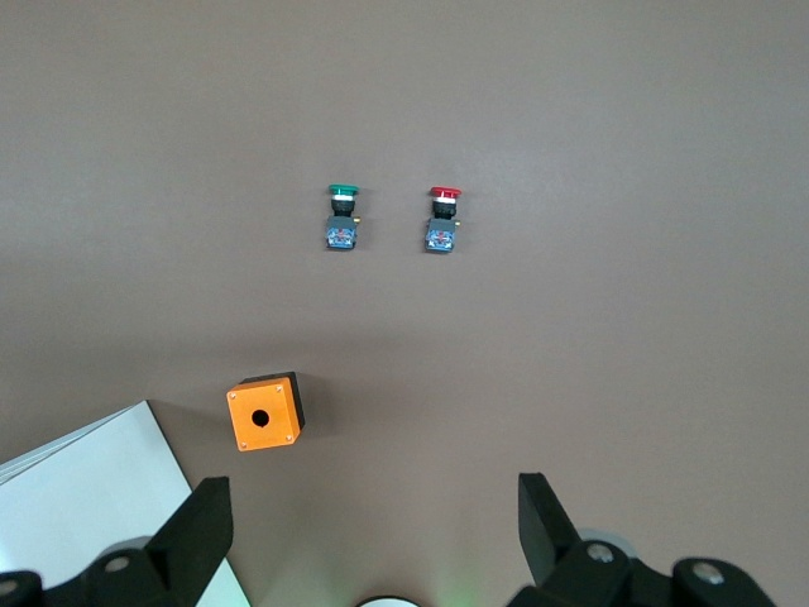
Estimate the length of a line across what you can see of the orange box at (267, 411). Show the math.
True size ≈ 8.8 cm
Endpoints: (231, 419), (302, 404)
Size in the image = √((302 − 231)² + (419 − 404)²) = 73 px
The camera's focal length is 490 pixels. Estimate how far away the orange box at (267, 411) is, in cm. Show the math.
Distance from the camera = focal length × true size ÷ size in the image = 490 × 8.8 ÷ 73 = 59.1 cm
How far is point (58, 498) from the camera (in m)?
0.465
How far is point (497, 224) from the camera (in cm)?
62.6
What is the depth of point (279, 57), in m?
0.605
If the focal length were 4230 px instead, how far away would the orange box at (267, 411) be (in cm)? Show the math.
Distance from the camera = focal length × true size ÷ size in the image = 4230 × 8.8 ÷ 73 = 509.9 cm
